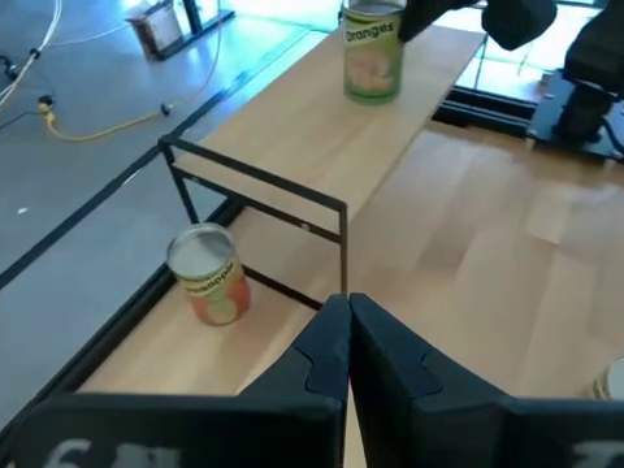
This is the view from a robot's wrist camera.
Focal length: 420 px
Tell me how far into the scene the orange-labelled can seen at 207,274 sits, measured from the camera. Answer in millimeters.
400 mm
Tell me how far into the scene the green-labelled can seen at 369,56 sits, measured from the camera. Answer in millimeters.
439 mm
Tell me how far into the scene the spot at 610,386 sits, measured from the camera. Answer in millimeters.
307 mm
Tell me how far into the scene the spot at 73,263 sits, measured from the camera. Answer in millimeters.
1623 mm
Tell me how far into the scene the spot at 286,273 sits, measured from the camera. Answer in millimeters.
512 mm
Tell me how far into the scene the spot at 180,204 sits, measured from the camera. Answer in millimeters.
1800 mm
